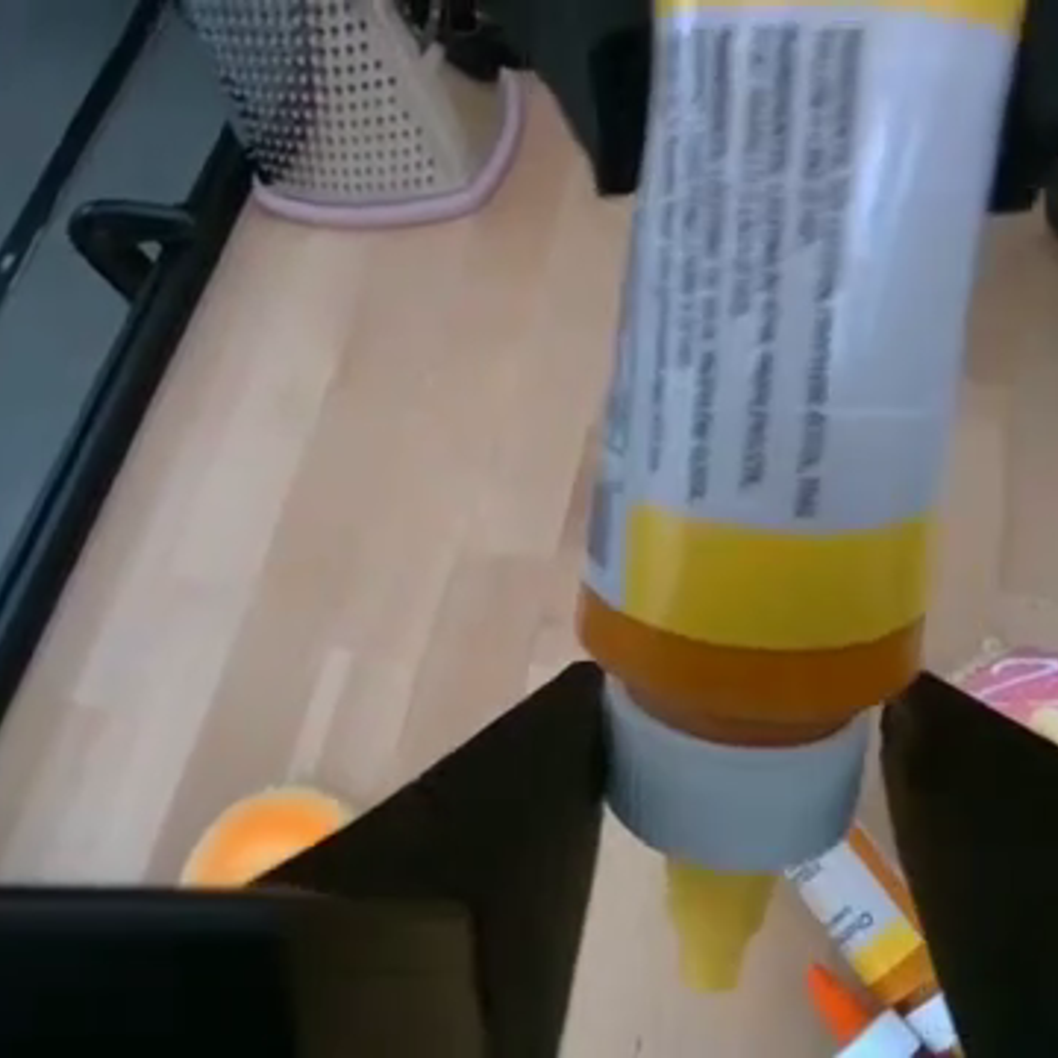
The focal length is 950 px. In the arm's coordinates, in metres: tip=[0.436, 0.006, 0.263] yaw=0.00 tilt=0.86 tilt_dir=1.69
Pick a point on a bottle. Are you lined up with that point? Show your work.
Bottle: at (792, 383)
Going straight down, the gripper lands at: (740, 704)
Error right in the image ≈ 0.008 m
Error up in the image ≈ 0.014 m
Image right, in the arm's axes = (cos(yaw), sin(yaw)) = (cos(0.00), sin(0.00)) = (1.000, 0.000)
Image up, in the arm's axes = (-sin(yaw), cos(yaw)) = (0.000, 1.000)
Move = error right × image right + error up × image up = 0.008 × (1.000, 0.000) + 0.014 × (0.000, 1.000) = (0.008, 0.014) m
Target = tip + move = (0.436, 0.006) + (0.008, 0.014) = (0.444, 0.020) m
Length of the move = √(0.008² + 0.014²) = 0.016 m
Lined up (within 0.02 m)? 0.016 < 0.02, so yes
